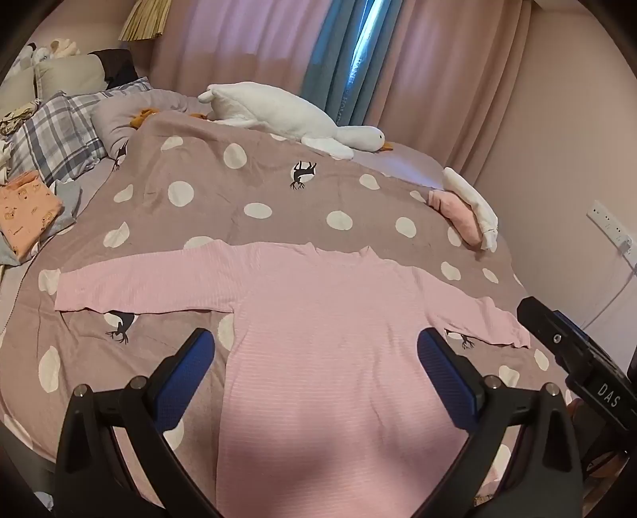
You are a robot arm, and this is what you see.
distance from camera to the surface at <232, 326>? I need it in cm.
It's roughly 32.0 centimetres from the lens.
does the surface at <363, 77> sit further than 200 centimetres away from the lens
No
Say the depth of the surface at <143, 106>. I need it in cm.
I'd say 61.6 centimetres.
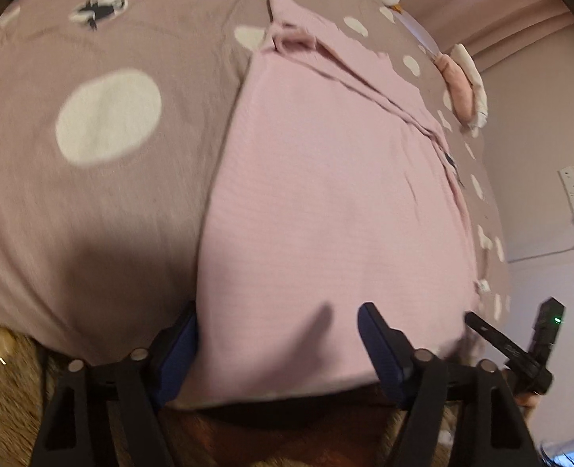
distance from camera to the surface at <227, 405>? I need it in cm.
It's roughly 9.6 centimetres from the lens.
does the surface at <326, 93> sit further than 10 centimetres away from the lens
Yes
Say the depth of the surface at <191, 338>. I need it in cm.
I'd say 8.9 centimetres.
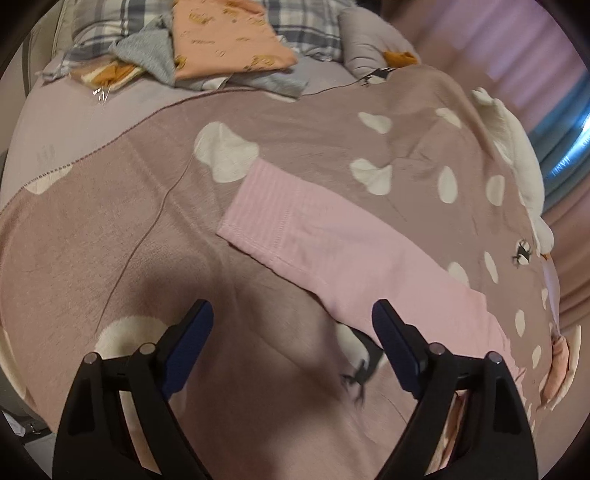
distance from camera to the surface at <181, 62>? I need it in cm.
It's roughly 18.9 centimetres from the lens.
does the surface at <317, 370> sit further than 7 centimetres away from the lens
Yes
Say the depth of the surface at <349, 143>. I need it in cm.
I'd say 28.5 centimetres.
